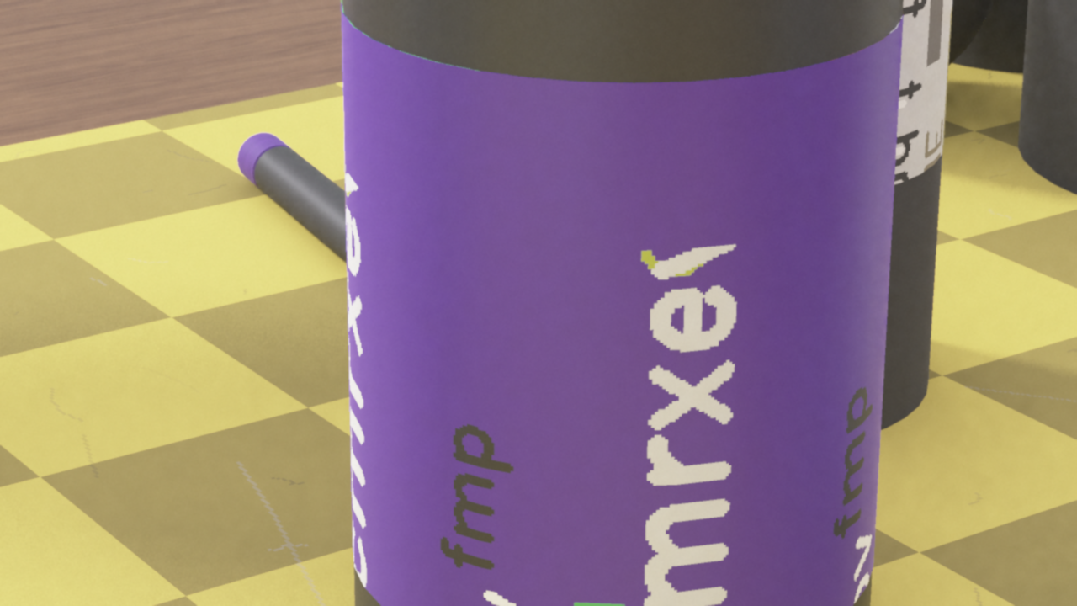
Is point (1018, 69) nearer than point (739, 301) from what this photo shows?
No

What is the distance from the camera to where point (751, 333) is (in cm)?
31.9

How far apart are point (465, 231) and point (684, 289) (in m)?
0.025

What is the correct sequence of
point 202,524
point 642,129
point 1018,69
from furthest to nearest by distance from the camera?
point 1018,69
point 202,524
point 642,129

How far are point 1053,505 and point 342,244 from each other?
0.143m

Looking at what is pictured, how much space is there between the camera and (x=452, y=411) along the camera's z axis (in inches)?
12.84

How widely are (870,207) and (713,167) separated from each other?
2.6 cm

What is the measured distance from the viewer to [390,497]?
0.339 m

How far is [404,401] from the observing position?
332 millimetres

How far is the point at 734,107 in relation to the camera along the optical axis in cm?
30.8

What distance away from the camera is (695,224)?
1.023 ft

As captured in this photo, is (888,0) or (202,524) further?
(202,524)

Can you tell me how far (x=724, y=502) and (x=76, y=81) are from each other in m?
2.655

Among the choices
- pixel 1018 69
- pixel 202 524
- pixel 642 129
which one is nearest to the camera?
pixel 642 129

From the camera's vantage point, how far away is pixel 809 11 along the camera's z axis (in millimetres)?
309

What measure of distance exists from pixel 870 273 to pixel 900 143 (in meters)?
0.089

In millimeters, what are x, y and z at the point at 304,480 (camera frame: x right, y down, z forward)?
(-35, 26, 416)

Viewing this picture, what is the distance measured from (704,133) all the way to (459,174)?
2.8 cm

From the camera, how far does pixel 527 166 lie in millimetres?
310

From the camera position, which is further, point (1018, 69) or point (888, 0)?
point (1018, 69)

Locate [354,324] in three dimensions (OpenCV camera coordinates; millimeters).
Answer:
(-22, 3, 341)

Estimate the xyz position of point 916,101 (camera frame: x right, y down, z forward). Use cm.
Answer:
(5.6, -3.0, 41.7)

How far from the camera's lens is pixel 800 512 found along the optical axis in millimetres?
332
